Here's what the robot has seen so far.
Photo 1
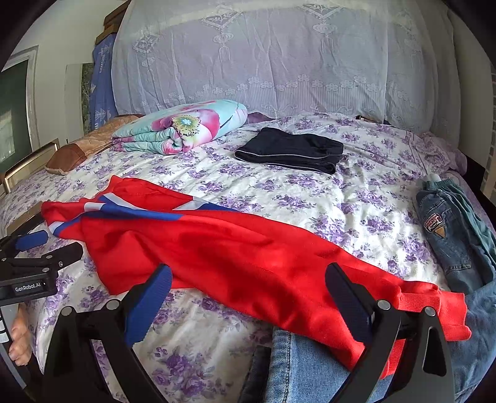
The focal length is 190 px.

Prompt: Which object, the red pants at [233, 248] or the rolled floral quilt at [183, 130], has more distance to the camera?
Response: the rolled floral quilt

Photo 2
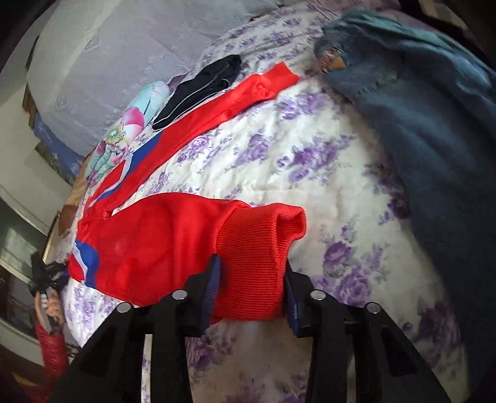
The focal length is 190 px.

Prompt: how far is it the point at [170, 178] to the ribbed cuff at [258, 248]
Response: 19.6 cm

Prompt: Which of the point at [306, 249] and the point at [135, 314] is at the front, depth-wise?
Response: the point at [135, 314]

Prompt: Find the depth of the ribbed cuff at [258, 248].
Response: 9.8 cm

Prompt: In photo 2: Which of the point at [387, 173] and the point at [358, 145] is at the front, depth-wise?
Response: the point at [387, 173]

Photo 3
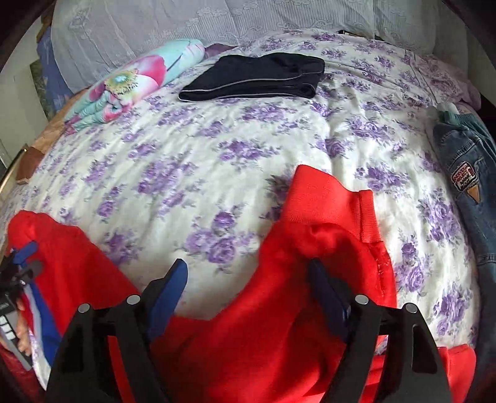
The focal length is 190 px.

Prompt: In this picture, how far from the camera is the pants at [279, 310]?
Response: 10.1 cm

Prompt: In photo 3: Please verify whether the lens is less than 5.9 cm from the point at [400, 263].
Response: no

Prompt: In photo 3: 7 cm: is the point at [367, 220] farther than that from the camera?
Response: yes

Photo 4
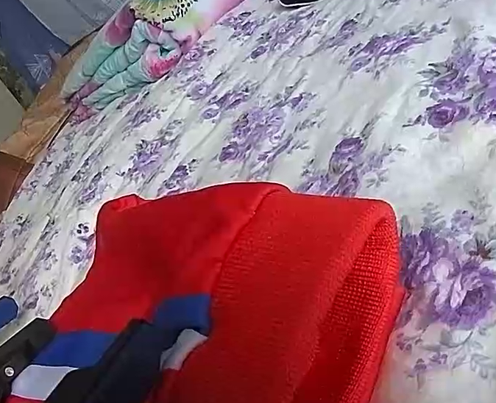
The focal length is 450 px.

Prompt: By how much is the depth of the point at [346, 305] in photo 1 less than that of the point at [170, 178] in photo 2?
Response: 16.5 cm

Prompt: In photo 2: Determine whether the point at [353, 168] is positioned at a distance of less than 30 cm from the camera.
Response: yes

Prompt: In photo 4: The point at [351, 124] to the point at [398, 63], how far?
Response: 4.5 cm

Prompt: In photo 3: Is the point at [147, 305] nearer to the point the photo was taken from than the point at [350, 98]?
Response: yes

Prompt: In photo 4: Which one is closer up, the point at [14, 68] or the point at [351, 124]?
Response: the point at [351, 124]

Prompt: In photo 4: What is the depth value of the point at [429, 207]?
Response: 14.3 cm

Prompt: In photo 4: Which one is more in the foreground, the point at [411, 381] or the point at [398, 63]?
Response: the point at [411, 381]

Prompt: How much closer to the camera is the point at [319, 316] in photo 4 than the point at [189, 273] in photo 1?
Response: 7.7 cm

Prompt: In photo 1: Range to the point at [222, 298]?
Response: 16.1 cm

